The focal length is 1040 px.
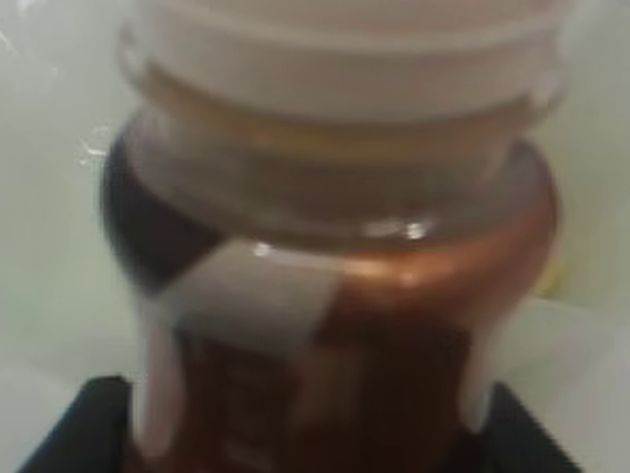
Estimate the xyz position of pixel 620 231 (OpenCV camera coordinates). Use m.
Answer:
(0.071, -0.001, 0.244)

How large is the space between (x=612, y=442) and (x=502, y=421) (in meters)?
0.147

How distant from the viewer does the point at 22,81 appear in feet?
0.976

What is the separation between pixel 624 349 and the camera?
26.7 centimetres

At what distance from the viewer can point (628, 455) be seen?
0.790 ft

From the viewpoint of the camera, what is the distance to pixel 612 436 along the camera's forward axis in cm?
24.5

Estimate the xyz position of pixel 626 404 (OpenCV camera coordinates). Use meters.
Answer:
(0.074, 0.040, 0.252)

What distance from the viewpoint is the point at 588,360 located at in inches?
10.36

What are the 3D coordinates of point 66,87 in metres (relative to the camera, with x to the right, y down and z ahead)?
(-0.074, -0.045, 0.308)

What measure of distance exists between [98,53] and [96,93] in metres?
0.012

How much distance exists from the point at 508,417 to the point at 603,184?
0.561 ft

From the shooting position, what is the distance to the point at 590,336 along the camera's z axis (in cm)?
27.0

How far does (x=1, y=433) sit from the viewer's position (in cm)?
24.1

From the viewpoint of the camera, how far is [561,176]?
0.933 ft

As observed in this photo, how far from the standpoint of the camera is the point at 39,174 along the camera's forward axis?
0.291 meters

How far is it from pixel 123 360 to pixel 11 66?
0.335 feet
